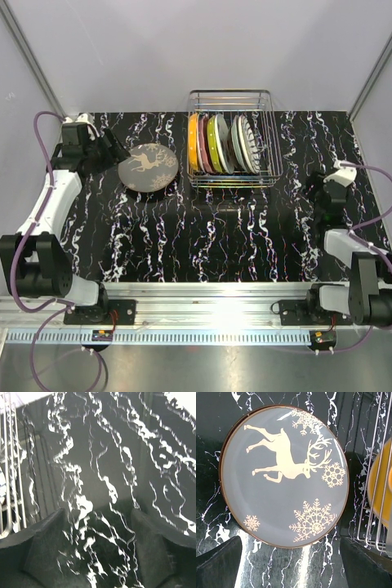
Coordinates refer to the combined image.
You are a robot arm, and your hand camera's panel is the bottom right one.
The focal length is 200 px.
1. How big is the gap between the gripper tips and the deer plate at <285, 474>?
18.7 centimeters
